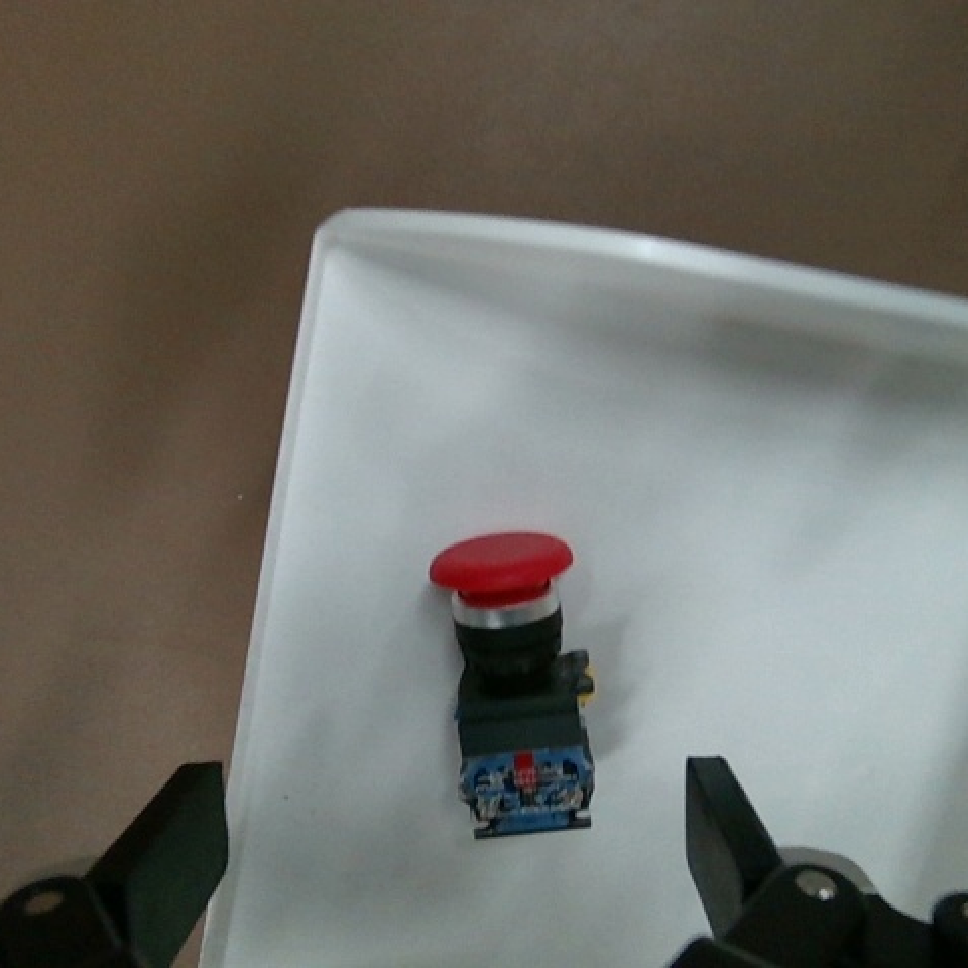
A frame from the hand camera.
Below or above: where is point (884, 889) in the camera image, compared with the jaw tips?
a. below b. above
a.
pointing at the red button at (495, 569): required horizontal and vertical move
Right: 0.3 inches, up: 0.8 inches.
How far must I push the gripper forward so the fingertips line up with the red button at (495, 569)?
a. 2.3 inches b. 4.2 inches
b.
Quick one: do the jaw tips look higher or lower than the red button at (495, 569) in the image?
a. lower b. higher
a.
